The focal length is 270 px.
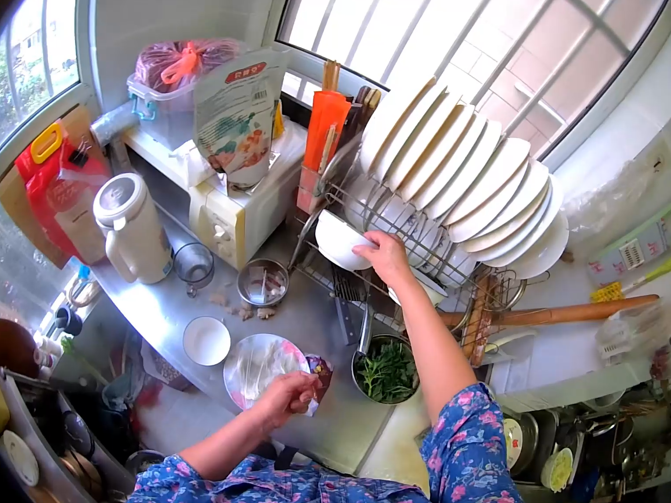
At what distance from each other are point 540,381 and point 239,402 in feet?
2.613

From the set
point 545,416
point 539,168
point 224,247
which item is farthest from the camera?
point 545,416

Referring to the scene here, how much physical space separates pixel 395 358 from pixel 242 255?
16.99 inches

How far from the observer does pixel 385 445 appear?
550 millimetres

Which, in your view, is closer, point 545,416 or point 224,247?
point 224,247

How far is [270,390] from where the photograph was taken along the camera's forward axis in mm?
380

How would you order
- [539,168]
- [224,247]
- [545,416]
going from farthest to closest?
[545,416] → [224,247] → [539,168]

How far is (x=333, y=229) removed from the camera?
51.0 centimetres

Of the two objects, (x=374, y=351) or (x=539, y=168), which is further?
(x=374, y=351)

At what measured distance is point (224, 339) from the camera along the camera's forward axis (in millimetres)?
557

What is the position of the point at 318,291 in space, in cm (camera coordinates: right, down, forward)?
(-4.9, 11.6, 77.9)

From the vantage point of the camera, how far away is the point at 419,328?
1.174ft

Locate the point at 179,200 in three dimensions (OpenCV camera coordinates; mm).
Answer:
(-465, -146, 694)

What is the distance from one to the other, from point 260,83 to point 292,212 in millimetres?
411

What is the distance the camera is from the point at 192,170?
16.86 inches

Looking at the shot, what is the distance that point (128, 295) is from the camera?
2.026 feet

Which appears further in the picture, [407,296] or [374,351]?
[374,351]

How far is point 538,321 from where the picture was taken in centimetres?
48.3

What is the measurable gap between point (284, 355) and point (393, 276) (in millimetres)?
351

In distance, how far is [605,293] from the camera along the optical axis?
0.374 metres

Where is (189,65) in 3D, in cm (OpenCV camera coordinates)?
(-28.5, -34.5, 36.2)

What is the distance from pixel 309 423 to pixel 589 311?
769mm

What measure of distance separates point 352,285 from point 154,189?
69.7 centimetres
